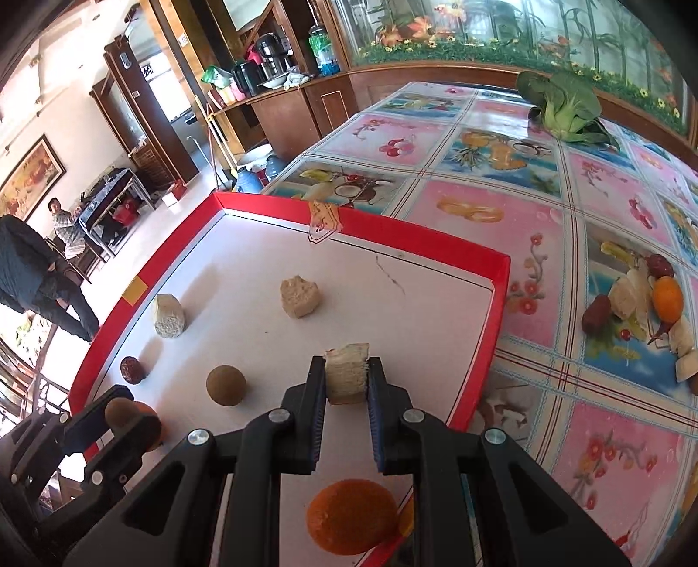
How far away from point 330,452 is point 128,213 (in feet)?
13.489

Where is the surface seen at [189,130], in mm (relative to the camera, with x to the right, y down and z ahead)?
(-2234, -2351, 2835)

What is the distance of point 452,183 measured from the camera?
20.7 cm

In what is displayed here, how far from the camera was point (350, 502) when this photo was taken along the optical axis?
0.239 ft

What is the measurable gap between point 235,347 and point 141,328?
116mm

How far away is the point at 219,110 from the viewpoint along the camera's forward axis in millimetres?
1359

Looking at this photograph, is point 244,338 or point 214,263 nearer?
point 244,338

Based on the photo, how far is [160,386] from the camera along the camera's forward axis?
148 millimetres

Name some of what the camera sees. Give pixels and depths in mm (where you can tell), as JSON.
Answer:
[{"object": "pale beige chunk", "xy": [347, 371], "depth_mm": 110}, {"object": "green leafy vegetable", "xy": [563, 109]}]

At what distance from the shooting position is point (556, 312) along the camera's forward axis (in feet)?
0.397

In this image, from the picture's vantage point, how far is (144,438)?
0.087 metres

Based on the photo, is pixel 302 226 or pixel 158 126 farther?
pixel 158 126

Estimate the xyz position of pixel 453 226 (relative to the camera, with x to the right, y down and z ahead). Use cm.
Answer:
(7.7, -5.0, 17.9)

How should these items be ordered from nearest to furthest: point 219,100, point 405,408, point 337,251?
point 405,408, point 337,251, point 219,100

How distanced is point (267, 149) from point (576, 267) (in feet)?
5.923

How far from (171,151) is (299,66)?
8.013 ft

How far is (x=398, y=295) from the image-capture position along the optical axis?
14.9 centimetres

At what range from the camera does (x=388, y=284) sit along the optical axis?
0.505 feet
